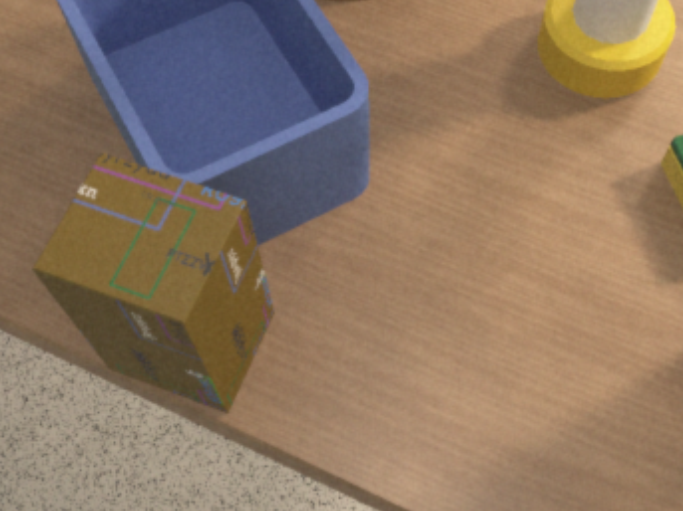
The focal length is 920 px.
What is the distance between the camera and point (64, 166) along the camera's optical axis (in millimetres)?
574

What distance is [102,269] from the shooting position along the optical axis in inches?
15.65

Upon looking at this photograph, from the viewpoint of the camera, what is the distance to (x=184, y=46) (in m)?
0.610

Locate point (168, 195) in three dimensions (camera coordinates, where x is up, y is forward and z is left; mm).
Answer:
(26, 413, 77)

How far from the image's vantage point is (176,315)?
1.268 feet

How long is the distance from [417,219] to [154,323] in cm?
20.2

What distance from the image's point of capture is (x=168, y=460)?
1.272 m

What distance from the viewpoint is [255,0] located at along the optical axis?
60.6cm

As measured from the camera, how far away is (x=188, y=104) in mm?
589

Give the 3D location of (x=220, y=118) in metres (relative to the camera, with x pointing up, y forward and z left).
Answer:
(0.086, 0.583, 0.076)

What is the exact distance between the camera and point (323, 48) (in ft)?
1.683
